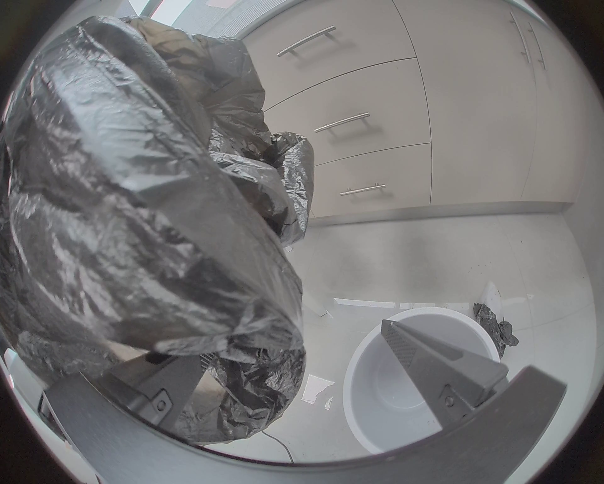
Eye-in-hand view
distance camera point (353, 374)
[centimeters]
19.0 centimeters
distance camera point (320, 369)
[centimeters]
40.6 centimeters
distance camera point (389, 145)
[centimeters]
37.8 centimeters
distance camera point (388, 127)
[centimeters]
34.3 centimeters
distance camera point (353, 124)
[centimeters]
36.7 centimeters
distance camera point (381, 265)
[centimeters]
54.4 centimeters
